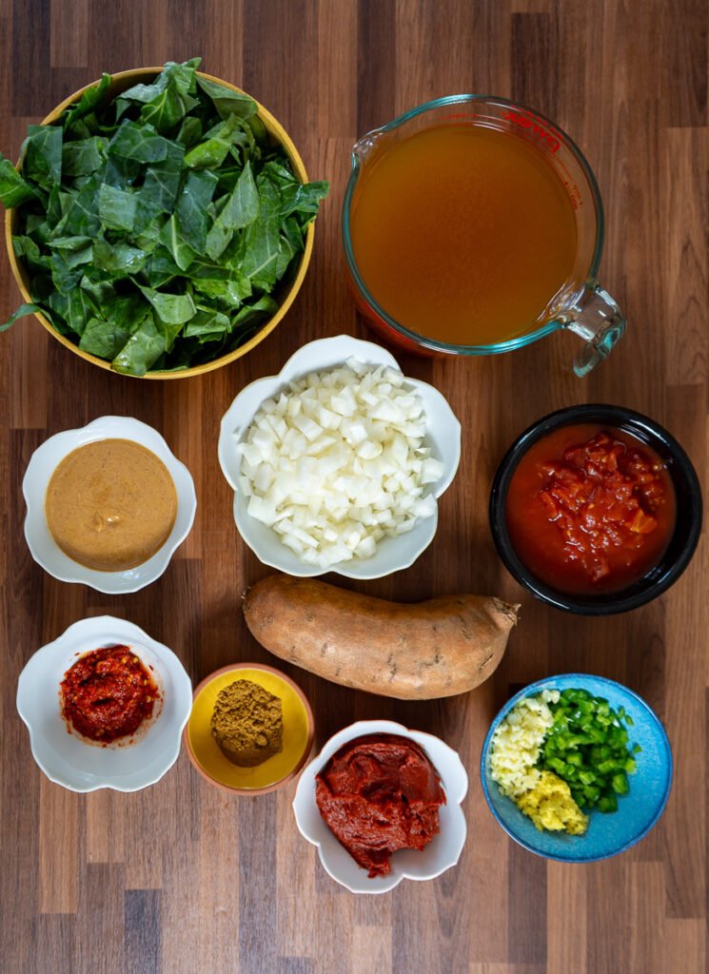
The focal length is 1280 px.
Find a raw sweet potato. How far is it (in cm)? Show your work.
Location: (380, 637)
Edge pixels: (246, 617), (502, 652)
Apparent span = sqrt((502 - 246)^2 + (652 - 617)^2) = 258 px
Actual span: about 16.3 cm
Distance = focal length * actual span / apparent span = 1280 * 16.3 / 258 = 80.9 cm
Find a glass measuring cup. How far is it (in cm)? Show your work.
Location: (587, 215)
Edge pixels: (401, 116), (609, 352)
Apparent span = sqrt((609 - 401)^2 + (352 - 116)^2) = 315 px
Actual span: about 18.3 cm
Distance = focal length * actual span / apparent span = 1280 * 18.3 / 315 = 74.4 cm
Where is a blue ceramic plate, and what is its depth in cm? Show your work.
Location: (628, 806)
Edge pixels: (533, 850), (652, 712)
Apparent span = sqrt((652 - 533)^2 + (850 - 712)^2) = 182 px
Actual span: about 11.5 cm
Distance = focal length * actual span / apparent span = 1280 * 11.5 / 182 = 80.9 cm
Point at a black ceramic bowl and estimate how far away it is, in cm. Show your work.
Location: (679, 535)
Edge pixels: (513, 444), (684, 567)
Apparent span = sqrt((684 - 513)^2 + (567 - 444)^2) = 211 px
Actual span: about 12.8 cm
Distance = focal length * actual span / apparent span = 1280 * 12.8 / 211 = 77.6 cm
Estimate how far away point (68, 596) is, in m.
0.832
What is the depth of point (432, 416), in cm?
78.7
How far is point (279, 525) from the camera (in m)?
0.777
